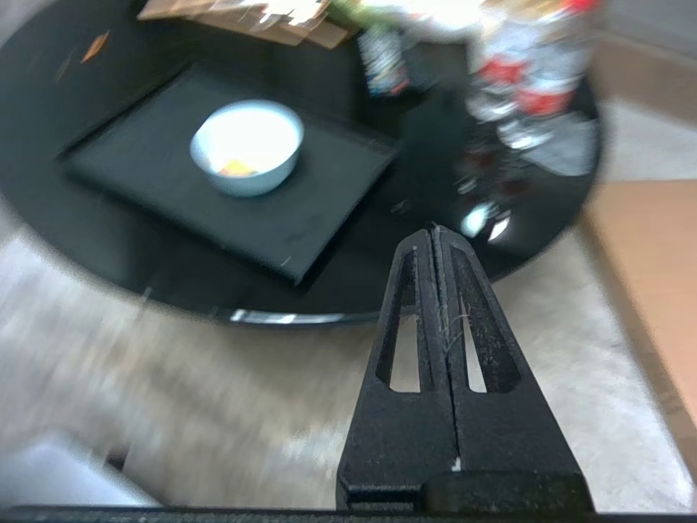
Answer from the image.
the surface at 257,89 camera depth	27.0 inches
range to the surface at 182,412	34.2 inches
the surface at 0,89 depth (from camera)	27.0 inches
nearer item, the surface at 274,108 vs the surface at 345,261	The surface at 345,261
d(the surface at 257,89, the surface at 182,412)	22.7 inches
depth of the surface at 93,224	21.6 inches
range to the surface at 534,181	24.0 inches
